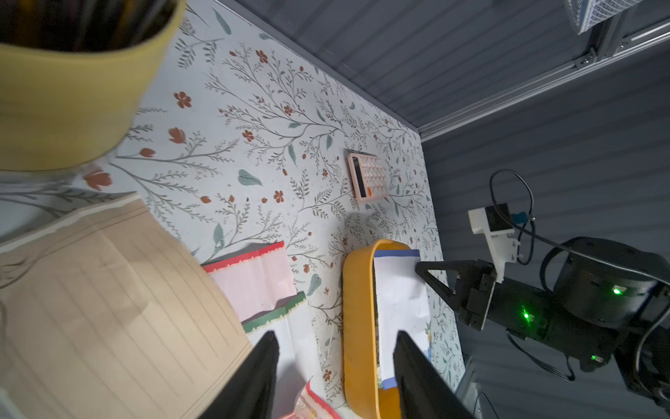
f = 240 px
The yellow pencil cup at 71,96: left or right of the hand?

left

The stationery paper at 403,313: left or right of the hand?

right

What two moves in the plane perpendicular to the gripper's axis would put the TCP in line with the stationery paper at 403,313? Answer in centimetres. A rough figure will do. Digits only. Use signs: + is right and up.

10, -19

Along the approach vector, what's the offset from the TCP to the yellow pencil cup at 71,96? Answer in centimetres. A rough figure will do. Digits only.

3

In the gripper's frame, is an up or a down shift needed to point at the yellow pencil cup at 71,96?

up

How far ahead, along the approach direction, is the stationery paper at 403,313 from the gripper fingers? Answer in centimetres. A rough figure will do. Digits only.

18

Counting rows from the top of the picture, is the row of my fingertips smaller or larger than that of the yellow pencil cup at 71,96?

larger

